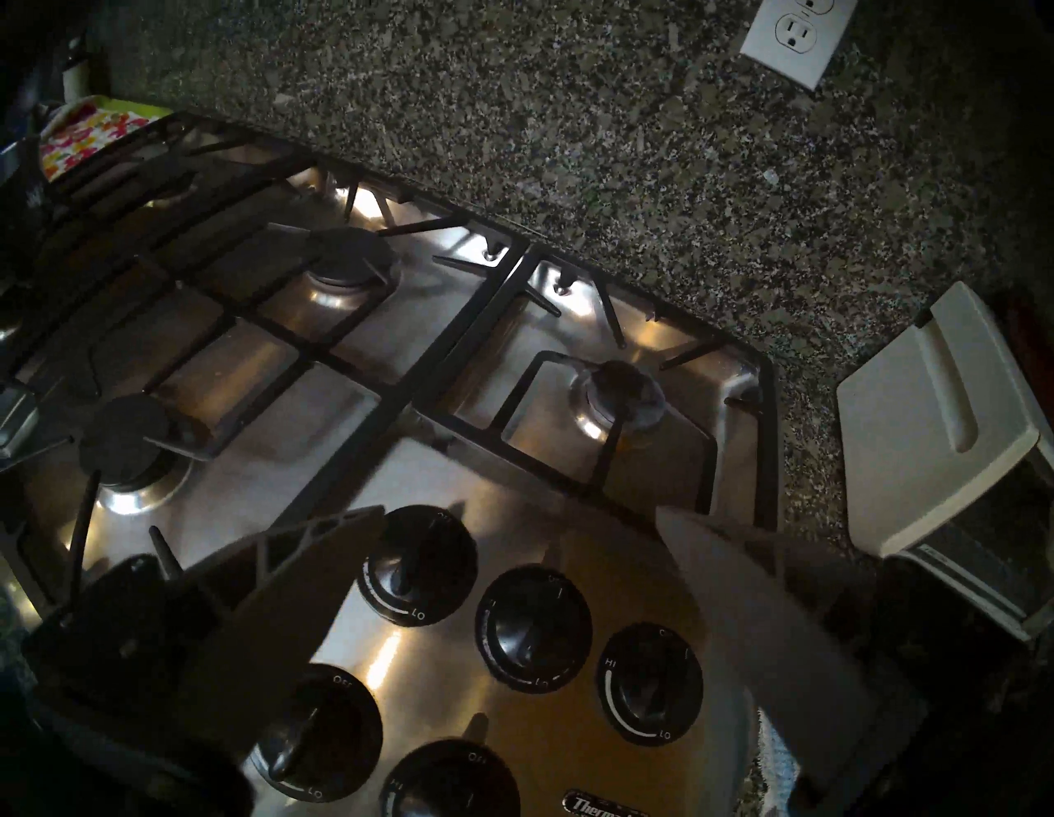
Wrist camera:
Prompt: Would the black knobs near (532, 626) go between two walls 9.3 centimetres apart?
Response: Yes

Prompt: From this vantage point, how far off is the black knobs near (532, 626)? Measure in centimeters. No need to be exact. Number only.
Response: 21

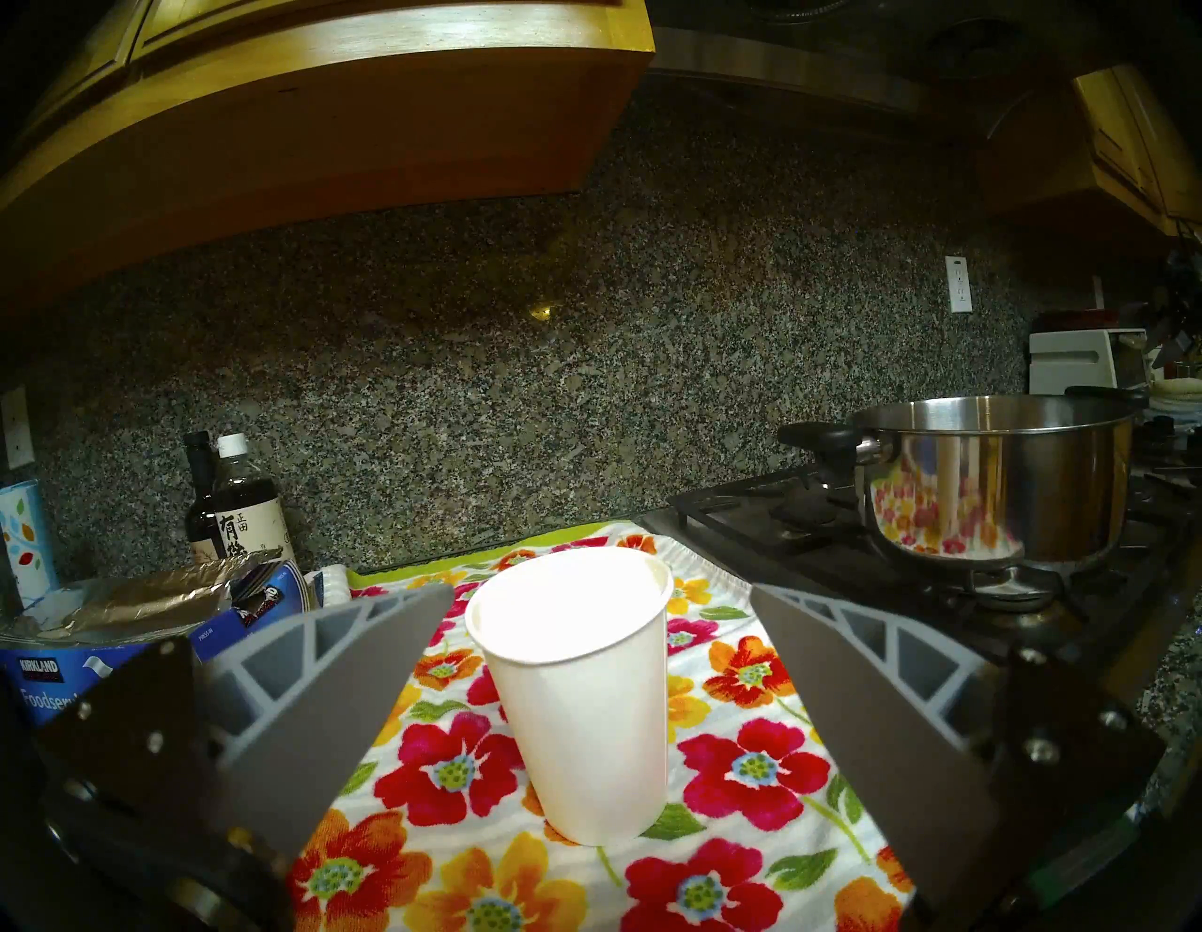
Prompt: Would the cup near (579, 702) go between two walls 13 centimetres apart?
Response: Yes

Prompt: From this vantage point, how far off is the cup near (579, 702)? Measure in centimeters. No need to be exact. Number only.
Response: 15

